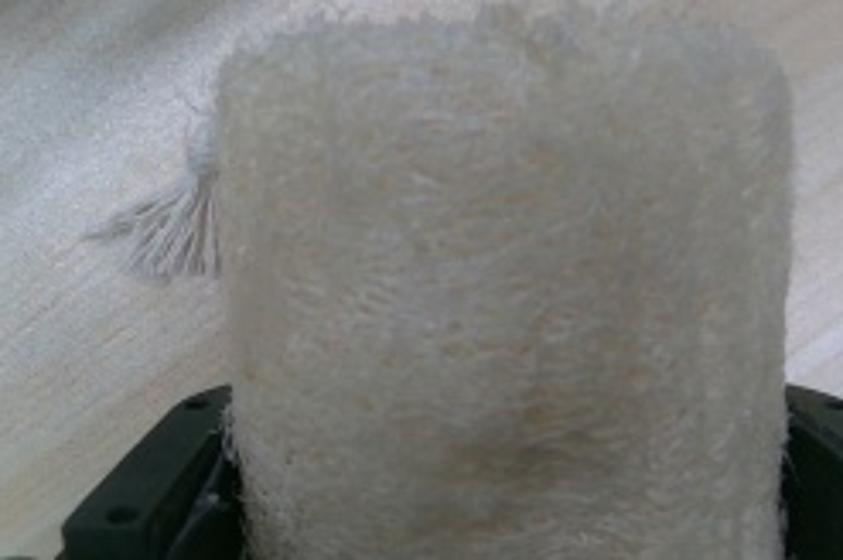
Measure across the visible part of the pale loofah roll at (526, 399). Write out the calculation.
True size ≈ 5.6 cm
Endpoints: (237, 399), (779, 399)
Size in the image = 779 − 237 = 542 px
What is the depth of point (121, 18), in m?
0.099
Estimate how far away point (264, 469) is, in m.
0.075
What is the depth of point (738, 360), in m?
0.070
